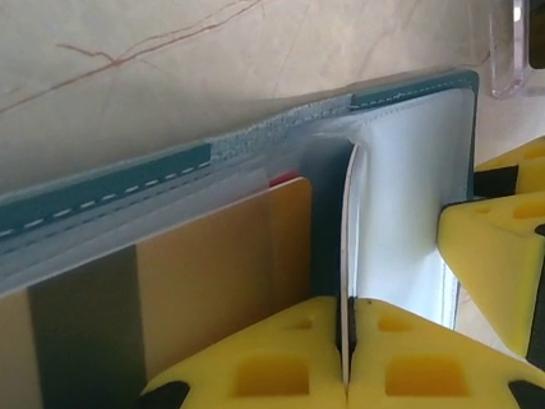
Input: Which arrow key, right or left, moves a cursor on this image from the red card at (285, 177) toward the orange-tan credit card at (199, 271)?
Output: left
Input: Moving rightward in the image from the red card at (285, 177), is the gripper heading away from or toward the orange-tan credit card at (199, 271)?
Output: away from
